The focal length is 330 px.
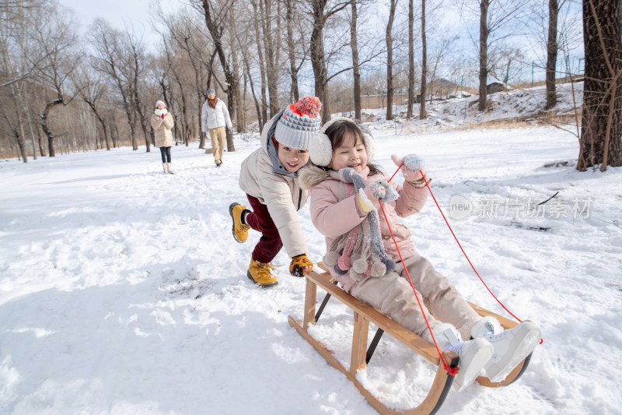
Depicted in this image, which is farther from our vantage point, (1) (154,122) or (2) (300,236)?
(1) (154,122)

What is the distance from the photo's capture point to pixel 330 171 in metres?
1.97

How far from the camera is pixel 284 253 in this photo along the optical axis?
11.2 feet

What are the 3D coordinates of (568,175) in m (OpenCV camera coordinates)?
(3.68, -0.46, 4.67)

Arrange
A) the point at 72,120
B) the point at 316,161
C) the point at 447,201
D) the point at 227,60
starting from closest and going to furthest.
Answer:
the point at 316,161 < the point at 447,201 < the point at 227,60 < the point at 72,120

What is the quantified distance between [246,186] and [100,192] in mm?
4460

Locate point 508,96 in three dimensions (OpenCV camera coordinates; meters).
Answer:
(12.50, -7.05, 20.72)

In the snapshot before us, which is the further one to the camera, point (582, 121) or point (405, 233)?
point (582, 121)

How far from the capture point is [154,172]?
8.34 m

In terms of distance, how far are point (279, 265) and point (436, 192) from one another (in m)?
2.80

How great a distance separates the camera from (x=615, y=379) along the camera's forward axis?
62.1 inches

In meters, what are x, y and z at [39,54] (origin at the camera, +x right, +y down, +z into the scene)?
(-14.03, -7.91, 16.88)

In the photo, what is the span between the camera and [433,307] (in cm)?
173

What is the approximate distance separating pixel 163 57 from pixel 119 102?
5.37m

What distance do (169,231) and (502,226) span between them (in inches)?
151

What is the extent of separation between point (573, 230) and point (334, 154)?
283 cm

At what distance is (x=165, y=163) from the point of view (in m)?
8.05

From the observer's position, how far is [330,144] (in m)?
1.88

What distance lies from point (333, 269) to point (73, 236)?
11.3ft

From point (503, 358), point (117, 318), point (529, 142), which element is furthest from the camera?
point (529, 142)

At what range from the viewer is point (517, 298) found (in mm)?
2270

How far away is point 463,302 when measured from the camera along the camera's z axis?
5.43 feet

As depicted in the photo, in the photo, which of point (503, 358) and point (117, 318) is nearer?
point (503, 358)
